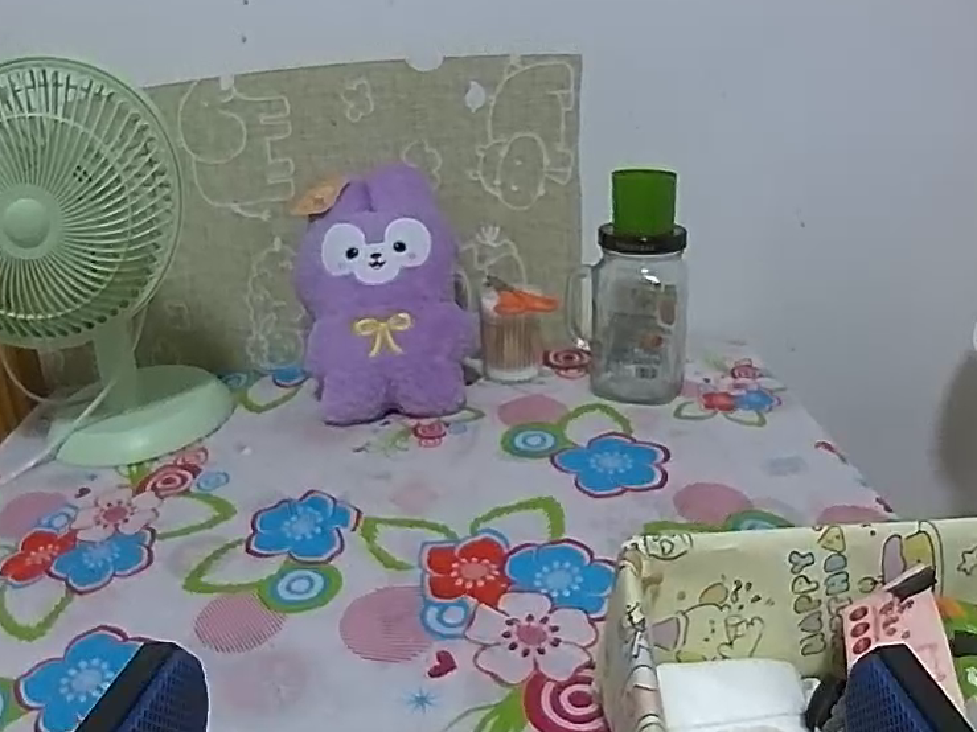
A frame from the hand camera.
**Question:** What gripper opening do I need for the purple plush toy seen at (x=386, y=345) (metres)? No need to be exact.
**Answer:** 0.12 meters

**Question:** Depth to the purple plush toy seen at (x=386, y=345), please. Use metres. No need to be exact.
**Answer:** 0.63 meters

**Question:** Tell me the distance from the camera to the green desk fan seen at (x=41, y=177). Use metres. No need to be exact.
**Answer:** 0.46 meters

